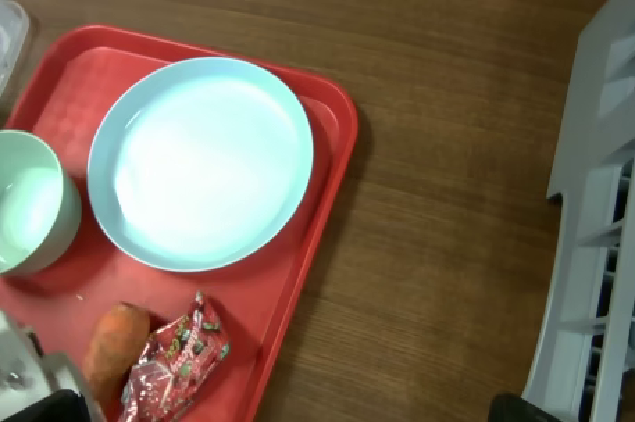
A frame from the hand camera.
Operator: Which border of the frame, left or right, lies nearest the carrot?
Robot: left
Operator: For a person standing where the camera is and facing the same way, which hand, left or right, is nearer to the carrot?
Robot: left
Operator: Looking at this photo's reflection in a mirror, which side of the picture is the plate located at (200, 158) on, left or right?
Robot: right
